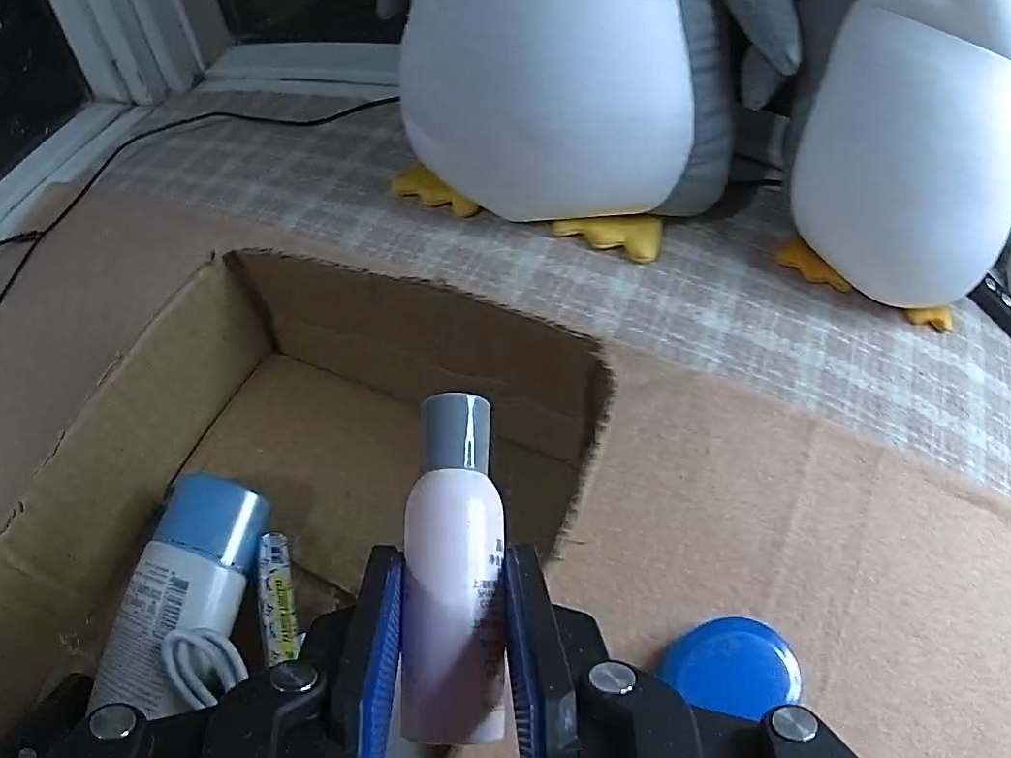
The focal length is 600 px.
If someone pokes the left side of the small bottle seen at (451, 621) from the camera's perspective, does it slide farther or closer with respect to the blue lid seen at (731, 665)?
closer
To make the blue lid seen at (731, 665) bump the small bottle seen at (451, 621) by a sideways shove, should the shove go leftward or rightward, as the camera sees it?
leftward
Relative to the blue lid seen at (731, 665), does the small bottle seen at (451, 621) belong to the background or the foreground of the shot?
the foreground
